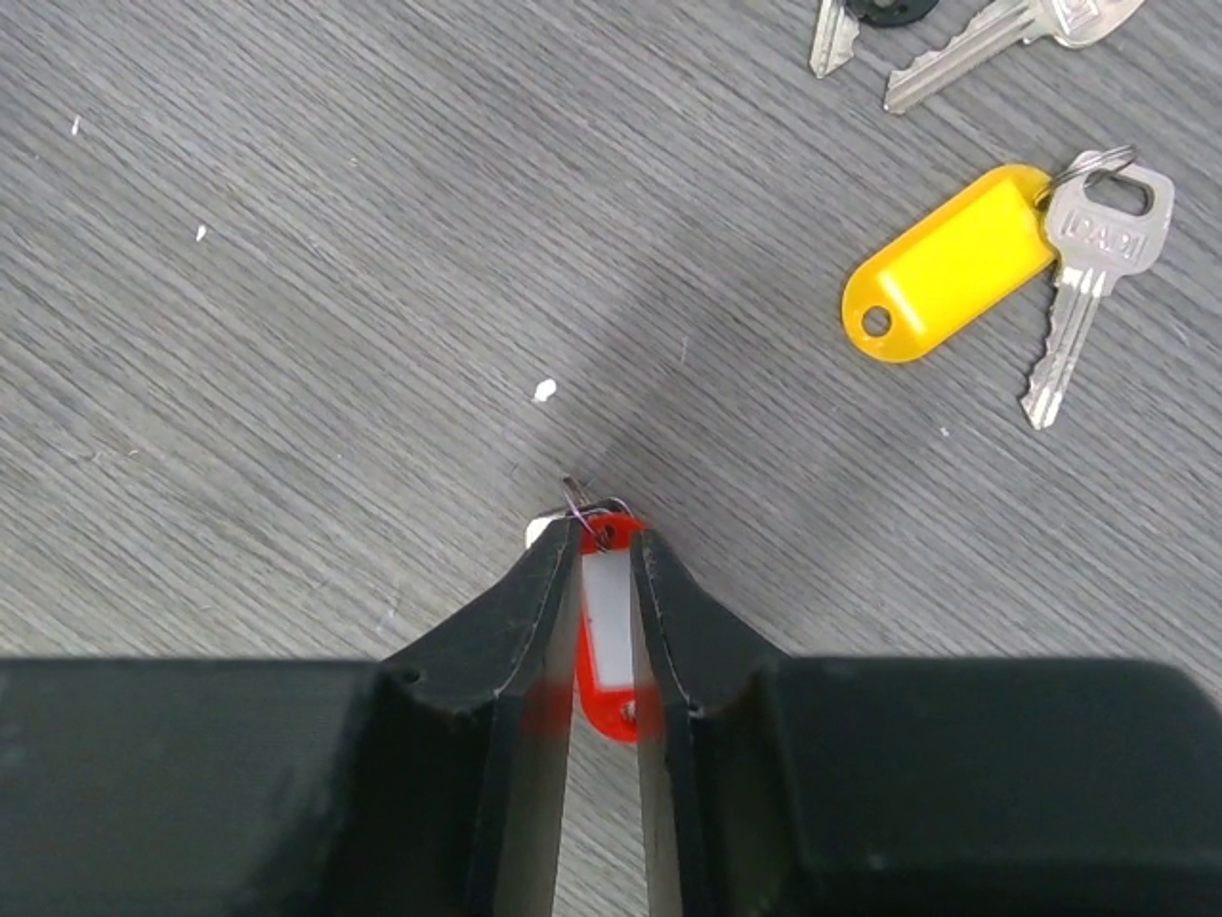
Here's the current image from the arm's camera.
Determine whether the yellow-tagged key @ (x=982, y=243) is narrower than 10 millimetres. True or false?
false
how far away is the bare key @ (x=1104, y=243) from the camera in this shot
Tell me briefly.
Roughly 142 millimetres from the viewpoint.
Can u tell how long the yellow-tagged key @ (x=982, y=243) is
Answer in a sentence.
I'd say 43 millimetres.
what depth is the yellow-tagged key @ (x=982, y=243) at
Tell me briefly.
Roughly 143 millimetres.
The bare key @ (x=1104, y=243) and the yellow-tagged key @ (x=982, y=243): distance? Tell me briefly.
About 23 millimetres.
